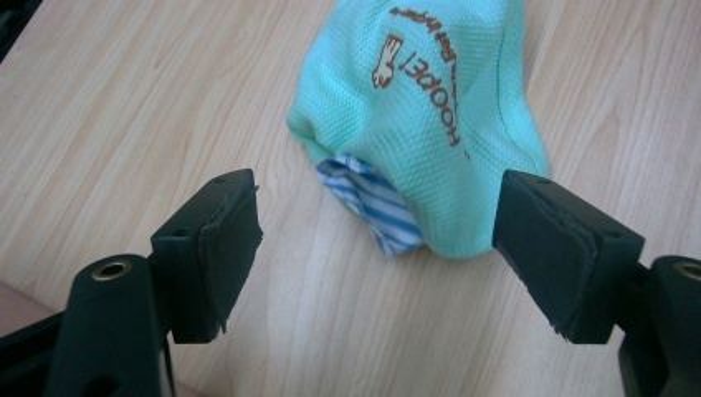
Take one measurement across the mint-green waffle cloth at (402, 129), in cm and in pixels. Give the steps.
Physical span ~ 12.7 cm
Opposite edges: (291, 129), (536, 129)
Apparent span = 536 - 291 = 245 px
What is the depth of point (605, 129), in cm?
17.3
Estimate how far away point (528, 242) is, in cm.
8.9
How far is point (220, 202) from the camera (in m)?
0.083
